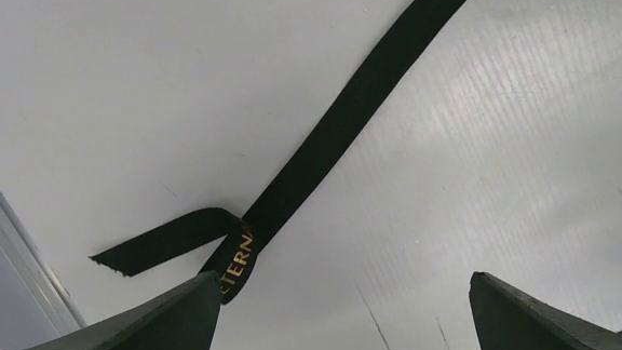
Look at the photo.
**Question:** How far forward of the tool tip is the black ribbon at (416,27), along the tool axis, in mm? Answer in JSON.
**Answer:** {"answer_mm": 167}

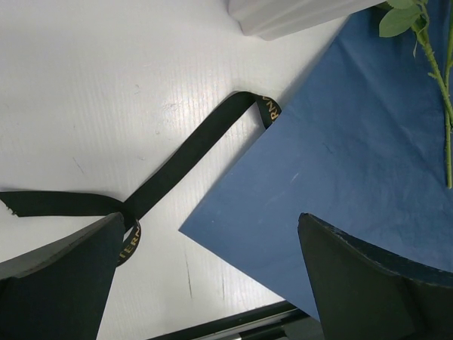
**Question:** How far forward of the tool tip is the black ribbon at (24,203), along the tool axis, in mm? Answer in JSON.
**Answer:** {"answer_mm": 74}

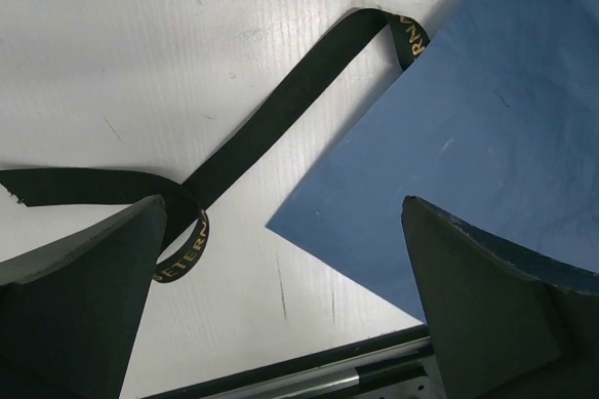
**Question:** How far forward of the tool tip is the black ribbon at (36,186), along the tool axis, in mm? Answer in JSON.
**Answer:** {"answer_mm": 58}

